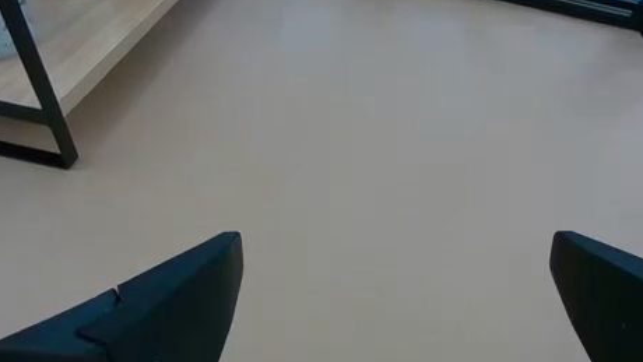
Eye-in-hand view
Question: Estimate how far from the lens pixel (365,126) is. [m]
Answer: Around 0.368 m

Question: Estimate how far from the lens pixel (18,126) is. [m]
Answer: Around 0.285 m

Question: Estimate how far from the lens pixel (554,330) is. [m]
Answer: Around 0.255 m

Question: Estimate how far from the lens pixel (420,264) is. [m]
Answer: Around 0.278 m

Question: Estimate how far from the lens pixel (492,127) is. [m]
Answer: Around 0.392 m

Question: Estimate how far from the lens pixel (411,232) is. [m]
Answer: Around 0.296 m

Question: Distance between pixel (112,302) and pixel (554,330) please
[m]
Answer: Around 0.258 m

